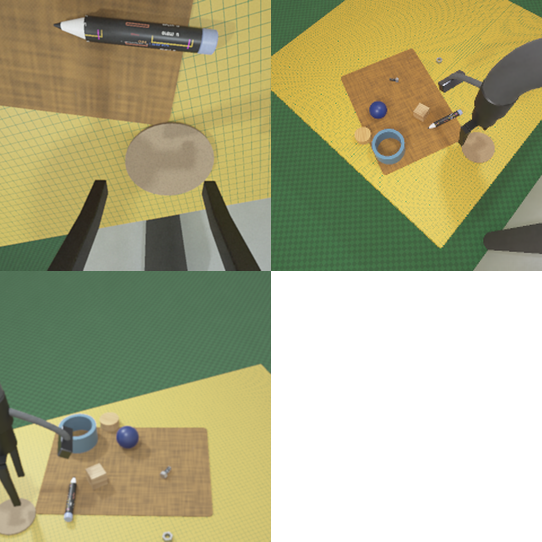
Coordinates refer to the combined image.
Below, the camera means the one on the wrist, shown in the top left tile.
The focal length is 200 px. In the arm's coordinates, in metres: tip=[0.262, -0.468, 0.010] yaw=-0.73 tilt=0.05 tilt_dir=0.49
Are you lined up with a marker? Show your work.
Marker: at (143, 34)
Going straight down, the gripper lands at: (153, 144)
Offset right in the image ≈ -0.009 m
Offset up in the image ≈ 0.103 m
Image right, in the arm's axes = (cos(yaw), sin(yaw)) = (cos(-0.73), sin(-0.73)) = (0.745, -0.667)
Image up, in the arm's axes = (-sin(yaw), cos(yaw)) = (0.667, 0.745)
Move = offset right * image right + offset up * image up = -0.009 * (0.745, -0.667) + 0.103 * (0.667, 0.745) = (0.062, 0.083) m
New position = tip + move = (0.262, -0.468) + (0.062, 0.083) = (0.324, -0.385) m
Distance to move = sqrt(0.062^2 + 0.083^2) = 0.104 m
Lined up (within 0.02 m)? 0.104 >= 0.02, so no
